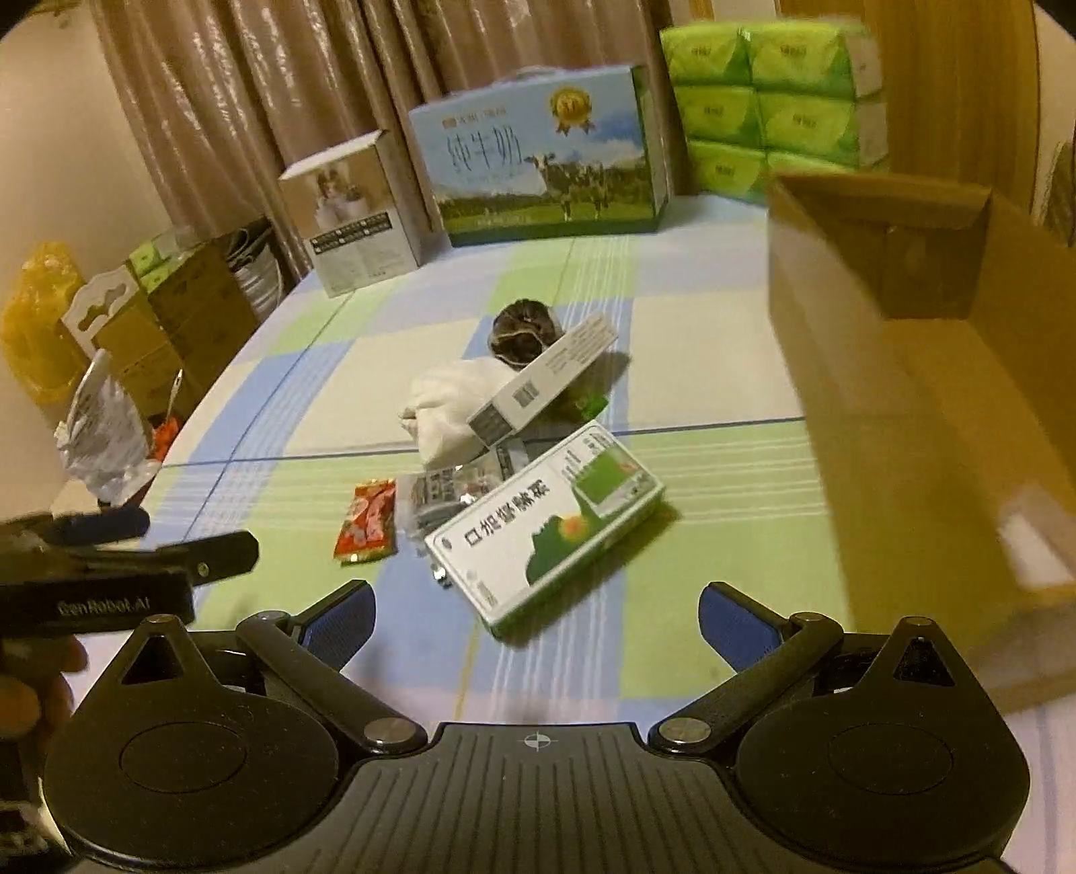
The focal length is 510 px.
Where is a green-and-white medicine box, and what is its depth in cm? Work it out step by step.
Pixel: (543, 523)
Edge pixels: (458, 587), (631, 454)
Size in the image = √((631 - 458)² + (587 - 454)²) = 218 px
Physical size ≈ 11.1 cm
Distance = focal length × physical size / size in the image = 510 × 11.1 / 218 = 26.0 cm
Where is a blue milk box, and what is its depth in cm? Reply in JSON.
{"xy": [547, 152], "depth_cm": 48.1}
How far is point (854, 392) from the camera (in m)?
0.19
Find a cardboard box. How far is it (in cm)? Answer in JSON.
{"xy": [353, 208], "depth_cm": 52.1}
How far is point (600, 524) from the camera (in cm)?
24.1
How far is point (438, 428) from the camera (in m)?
0.31
